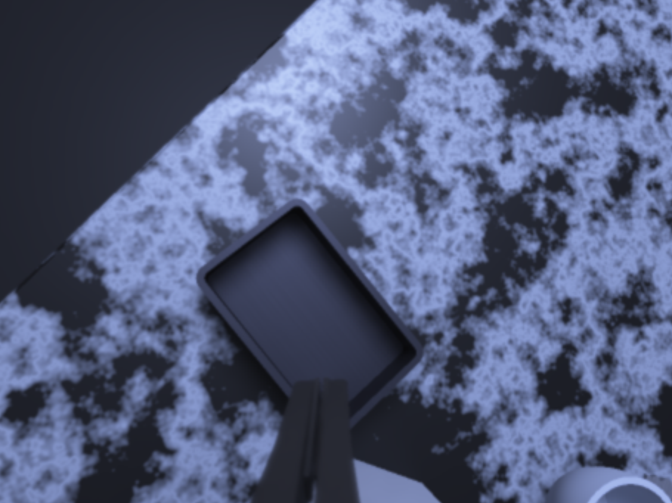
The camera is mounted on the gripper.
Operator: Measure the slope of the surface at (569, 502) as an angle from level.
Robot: roughly 85 deg
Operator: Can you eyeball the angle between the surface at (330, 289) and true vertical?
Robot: roughly 90 deg
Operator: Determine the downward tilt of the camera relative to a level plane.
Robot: roughly 80 deg
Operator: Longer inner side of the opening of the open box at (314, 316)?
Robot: roughly 3 in
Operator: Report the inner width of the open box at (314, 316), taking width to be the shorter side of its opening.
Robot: roughly 2 in
